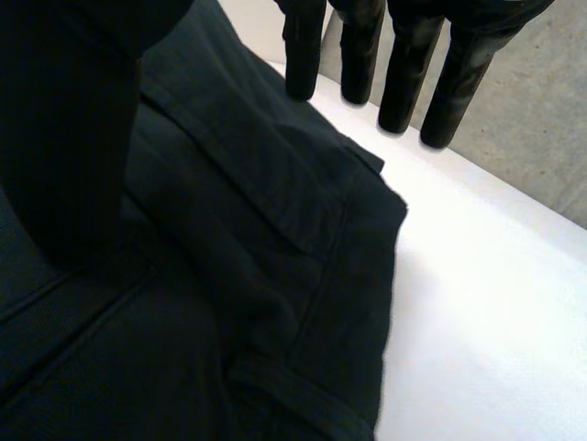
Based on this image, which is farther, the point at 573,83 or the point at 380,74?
the point at 380,74

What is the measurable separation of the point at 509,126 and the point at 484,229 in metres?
0.275

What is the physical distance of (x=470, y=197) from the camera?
446mm

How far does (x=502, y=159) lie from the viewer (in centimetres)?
56.9

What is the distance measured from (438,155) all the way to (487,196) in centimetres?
11.3

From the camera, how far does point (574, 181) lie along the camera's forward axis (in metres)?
0.502

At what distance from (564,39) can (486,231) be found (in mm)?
338

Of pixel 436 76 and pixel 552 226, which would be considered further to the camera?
pixel 436 76

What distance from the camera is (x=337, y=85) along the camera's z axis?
76.7cm

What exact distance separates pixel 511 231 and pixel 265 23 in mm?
573

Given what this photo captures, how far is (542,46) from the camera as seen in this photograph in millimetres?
513

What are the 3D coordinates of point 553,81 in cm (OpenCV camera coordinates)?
(37.4, -19.3, 50.8)

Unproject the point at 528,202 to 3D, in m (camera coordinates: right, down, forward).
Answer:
(0.345, -0.022, 0.518)

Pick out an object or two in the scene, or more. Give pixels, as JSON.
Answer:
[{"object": "shorts", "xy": [229, 230]}]

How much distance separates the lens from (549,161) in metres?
0.521

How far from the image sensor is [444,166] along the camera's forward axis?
520mm

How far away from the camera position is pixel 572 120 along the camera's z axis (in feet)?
1.630
